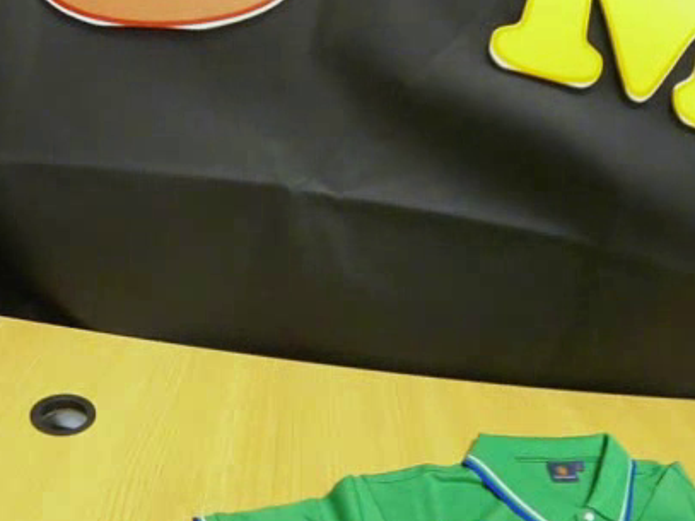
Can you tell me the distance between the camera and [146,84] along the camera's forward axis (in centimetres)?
43.0

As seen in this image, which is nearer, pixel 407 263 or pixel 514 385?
pixel 407 263

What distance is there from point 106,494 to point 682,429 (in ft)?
1.85

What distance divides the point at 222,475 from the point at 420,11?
0.45 meters

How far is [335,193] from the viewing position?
0.48 m

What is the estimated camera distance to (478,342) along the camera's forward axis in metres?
0.54

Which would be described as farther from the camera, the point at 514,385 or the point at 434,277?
the point at 514,385

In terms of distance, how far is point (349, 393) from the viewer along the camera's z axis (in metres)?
0.48

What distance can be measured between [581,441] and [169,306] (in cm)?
41.5

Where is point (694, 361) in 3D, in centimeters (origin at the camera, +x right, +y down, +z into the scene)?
(43.2, 12.5, 56.9)

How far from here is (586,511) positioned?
1.151ft

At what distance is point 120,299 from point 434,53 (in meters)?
0.39

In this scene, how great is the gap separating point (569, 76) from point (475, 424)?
1.224 feet

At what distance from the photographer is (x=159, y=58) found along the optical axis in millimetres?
424

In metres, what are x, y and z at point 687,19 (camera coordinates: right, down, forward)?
(0.342, -0.286, 0.422)

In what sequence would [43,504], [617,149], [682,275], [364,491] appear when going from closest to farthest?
1. [43,504]
2. [364,491]
3. [617,149]
4. [682,275]

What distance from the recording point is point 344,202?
1.582ft

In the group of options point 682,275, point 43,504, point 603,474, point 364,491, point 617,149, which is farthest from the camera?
point 682,275

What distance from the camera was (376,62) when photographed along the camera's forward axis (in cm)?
44.5

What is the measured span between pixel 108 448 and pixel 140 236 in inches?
8.72

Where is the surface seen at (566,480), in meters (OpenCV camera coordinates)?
(0.186, 0.200, 0.394)

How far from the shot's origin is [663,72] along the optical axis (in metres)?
0.45

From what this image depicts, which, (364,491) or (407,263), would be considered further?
(407,263)
